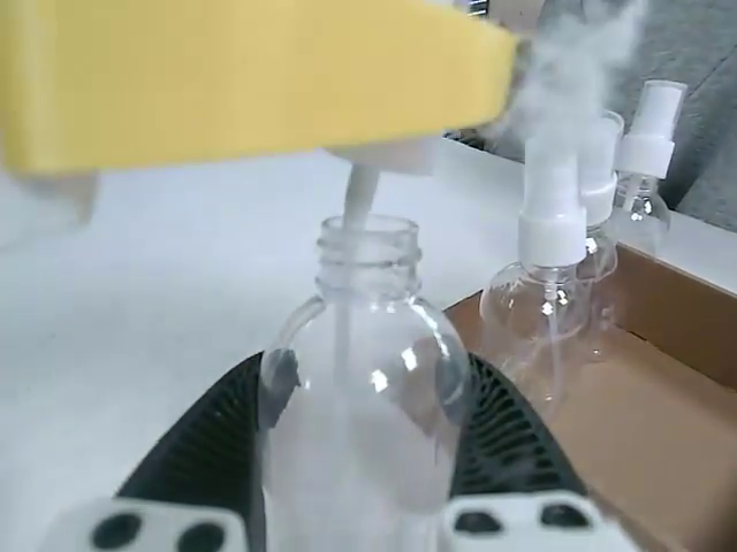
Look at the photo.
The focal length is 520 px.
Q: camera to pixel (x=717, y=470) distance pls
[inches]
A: 10.3
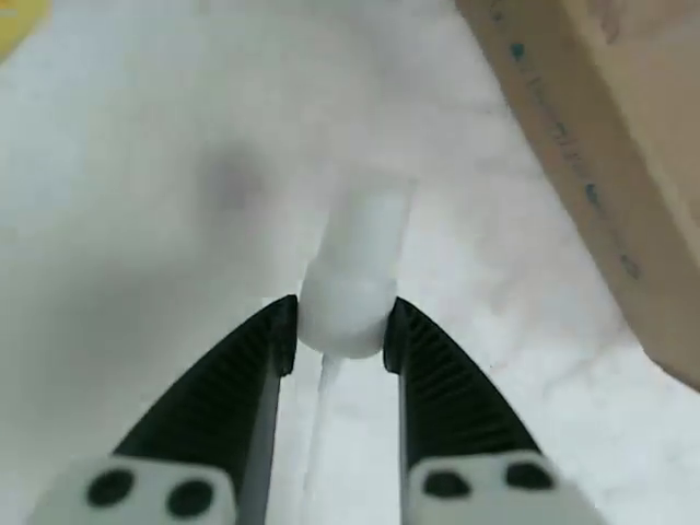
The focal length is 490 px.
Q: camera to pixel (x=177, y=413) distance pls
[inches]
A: 3.6
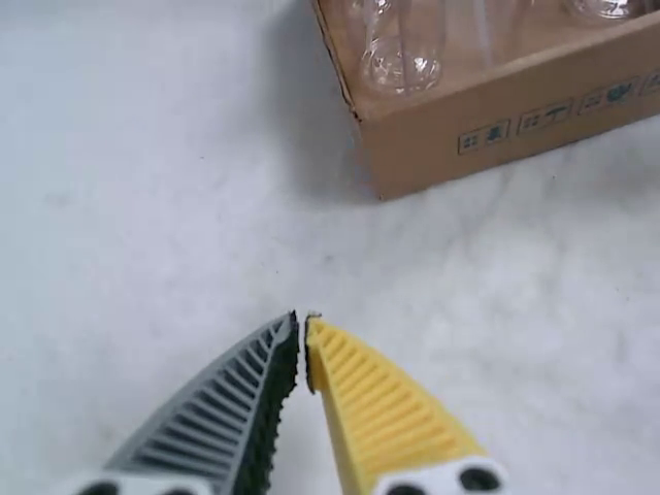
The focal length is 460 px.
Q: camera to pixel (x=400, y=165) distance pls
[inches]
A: 8.3
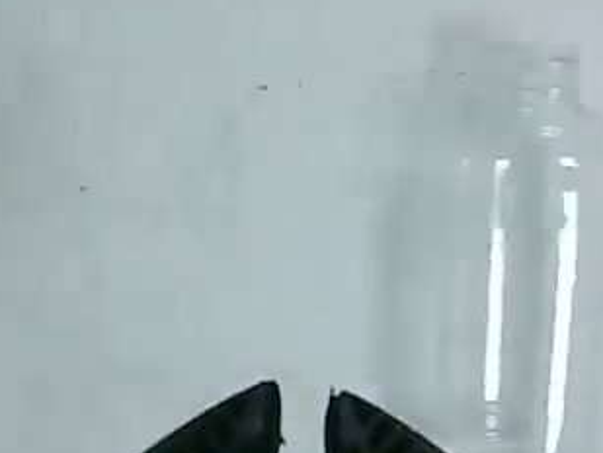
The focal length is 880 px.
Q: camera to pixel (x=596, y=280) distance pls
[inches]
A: 9.6
